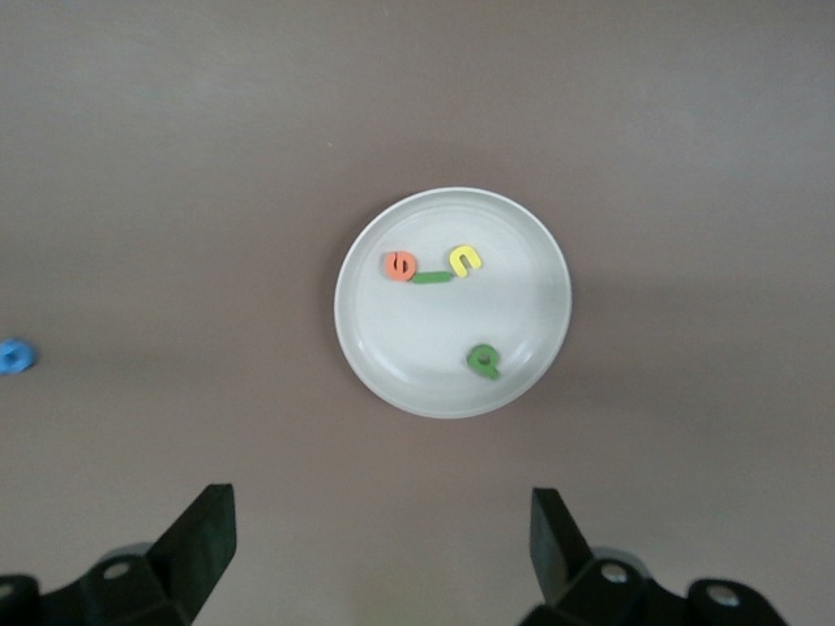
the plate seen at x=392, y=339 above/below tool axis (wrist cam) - 0.4cm up
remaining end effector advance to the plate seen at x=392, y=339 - 29.0cm
